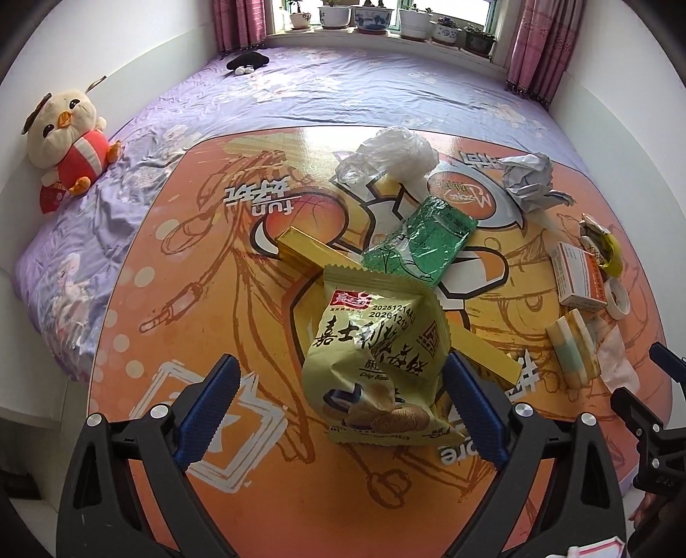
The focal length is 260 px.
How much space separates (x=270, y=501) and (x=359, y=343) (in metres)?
0.097

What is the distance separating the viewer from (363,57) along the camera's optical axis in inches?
41.56

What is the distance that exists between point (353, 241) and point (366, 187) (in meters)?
0.056

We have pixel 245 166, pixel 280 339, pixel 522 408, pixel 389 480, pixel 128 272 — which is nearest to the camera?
pixel 522 408

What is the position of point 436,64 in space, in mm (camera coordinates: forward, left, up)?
(1055, -543, 1256)

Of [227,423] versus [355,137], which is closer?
[227,423]

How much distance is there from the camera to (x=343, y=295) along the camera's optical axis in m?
0.107

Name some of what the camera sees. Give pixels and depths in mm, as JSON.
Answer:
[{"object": "orange table", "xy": [180, 265], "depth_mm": 160}, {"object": "yellow biscuit packet", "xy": [377, 365], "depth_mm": 94}]

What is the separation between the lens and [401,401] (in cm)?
9.5

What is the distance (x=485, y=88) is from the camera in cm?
96.9

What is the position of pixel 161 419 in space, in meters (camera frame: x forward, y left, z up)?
(0.061, 0.057, -0.043)

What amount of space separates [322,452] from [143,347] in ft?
0.415

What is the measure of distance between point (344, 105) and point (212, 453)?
3.187 ft

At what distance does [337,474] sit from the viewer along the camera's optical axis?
102mm

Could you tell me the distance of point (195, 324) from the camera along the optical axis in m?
0.139

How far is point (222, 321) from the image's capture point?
14.1cm

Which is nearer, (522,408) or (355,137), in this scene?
(522,408)

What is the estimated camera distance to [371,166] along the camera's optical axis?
0.172 metres
